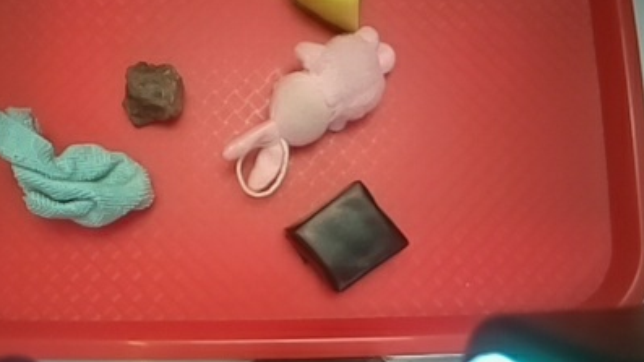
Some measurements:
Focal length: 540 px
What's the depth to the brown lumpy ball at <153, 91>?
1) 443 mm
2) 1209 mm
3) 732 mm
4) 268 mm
4)
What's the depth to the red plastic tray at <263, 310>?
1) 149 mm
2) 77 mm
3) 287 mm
3)
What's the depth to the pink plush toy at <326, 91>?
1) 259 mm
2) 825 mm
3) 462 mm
1)
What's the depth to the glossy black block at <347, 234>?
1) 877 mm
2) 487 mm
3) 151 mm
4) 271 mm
4)
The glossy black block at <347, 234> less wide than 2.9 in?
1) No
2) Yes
2)
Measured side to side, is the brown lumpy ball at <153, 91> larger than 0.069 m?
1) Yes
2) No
2)
